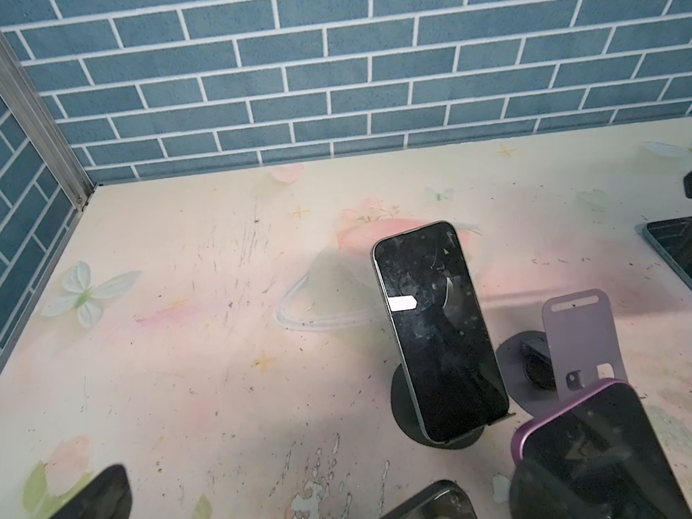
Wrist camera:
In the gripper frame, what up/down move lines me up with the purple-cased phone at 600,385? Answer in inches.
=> Down: 2.1 in
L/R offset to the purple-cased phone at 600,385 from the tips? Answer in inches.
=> Right: 5.7 in
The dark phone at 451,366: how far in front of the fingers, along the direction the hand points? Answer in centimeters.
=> 16.2 cm
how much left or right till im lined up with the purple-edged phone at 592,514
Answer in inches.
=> Right: 2.1 in
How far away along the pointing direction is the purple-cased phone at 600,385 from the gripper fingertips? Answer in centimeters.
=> 8.3 cm
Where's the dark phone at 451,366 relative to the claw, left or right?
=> Right
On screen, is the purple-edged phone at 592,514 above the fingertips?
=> No
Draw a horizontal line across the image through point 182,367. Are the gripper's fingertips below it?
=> Yes
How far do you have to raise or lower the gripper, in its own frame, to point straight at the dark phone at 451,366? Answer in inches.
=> Down: 4.4 in
